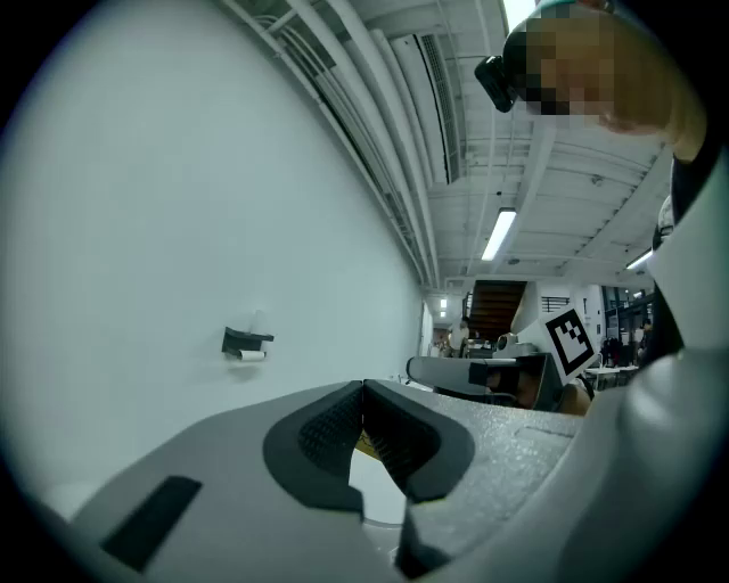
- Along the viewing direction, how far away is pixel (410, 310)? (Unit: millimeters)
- 3695 millimeters
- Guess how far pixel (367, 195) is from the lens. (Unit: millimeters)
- 1675 millimeters
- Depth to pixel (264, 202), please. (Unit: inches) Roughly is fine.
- 27 inches
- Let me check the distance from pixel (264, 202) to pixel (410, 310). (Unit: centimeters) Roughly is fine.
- 345 centimeters
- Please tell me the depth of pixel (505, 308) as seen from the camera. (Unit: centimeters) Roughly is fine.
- 384 centimeters
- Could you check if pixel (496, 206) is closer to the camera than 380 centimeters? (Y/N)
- Y
